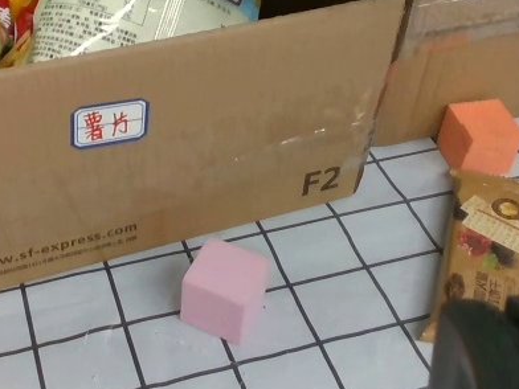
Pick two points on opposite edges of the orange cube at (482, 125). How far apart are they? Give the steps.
Actual size ≈ 4.8 cm
Edge pixels: (475, 170), (486, 100)
Size in the image = √((486 - 475)² + (170 - 100)²) = 71 px
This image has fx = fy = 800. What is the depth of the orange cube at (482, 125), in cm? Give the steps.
Distance from the camera = focal length · actual size / size in the image = 800 · 4.8 / 71 = 54.1 cm
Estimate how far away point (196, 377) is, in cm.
41.4
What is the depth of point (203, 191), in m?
0.450
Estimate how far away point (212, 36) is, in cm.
37.3
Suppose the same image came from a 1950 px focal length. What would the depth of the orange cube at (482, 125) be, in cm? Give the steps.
Distance from the camera = focal length · actual size / size in the image = 1950 · 4.8 / 71 = 131.8 cm
